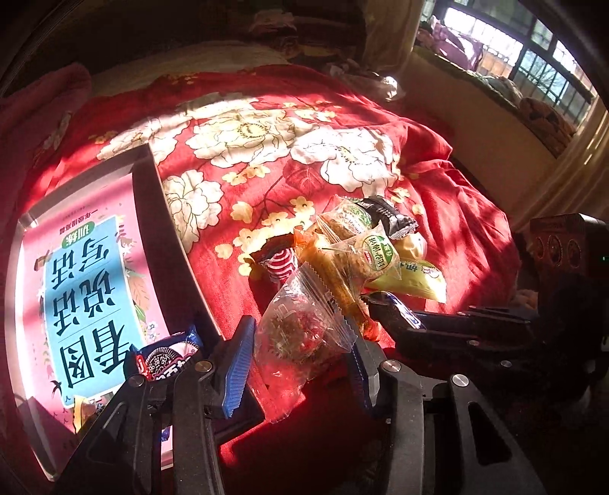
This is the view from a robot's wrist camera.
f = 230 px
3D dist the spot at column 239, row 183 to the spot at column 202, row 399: 20.5 centimetres
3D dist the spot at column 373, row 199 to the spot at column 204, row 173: 18.1 centimetres
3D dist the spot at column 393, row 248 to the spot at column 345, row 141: 17.5 centimetres
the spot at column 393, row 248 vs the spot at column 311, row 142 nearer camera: the spot at column 393, row 248
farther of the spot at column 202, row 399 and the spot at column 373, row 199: the spot at column 373, row 199
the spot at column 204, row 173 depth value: 22.9 centimetres
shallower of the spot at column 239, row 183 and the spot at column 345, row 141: the spot at column 239, row 183
